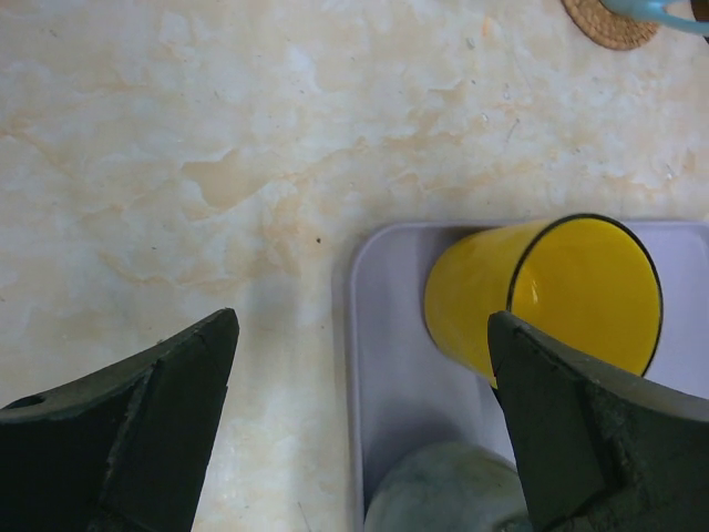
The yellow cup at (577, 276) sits 149 millimeters from the gripper's fingertips.
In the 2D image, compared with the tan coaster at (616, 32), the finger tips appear lower.
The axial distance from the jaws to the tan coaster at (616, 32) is 245 millimeters.
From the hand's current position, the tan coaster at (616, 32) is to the right.
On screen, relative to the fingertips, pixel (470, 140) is higher.
